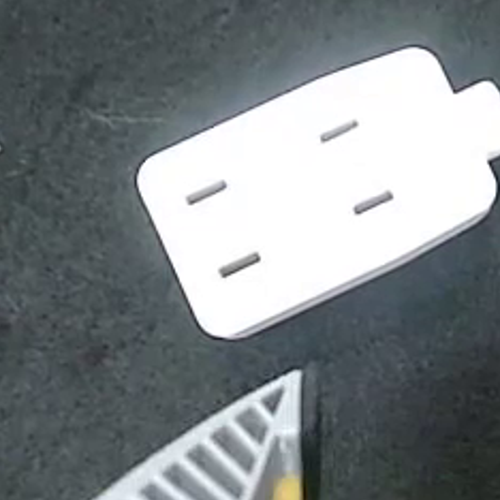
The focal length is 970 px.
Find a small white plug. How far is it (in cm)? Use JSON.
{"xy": [330, 184], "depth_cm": 14.3}
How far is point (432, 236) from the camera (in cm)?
14.3
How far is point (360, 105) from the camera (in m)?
0.145
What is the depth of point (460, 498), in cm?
15.8
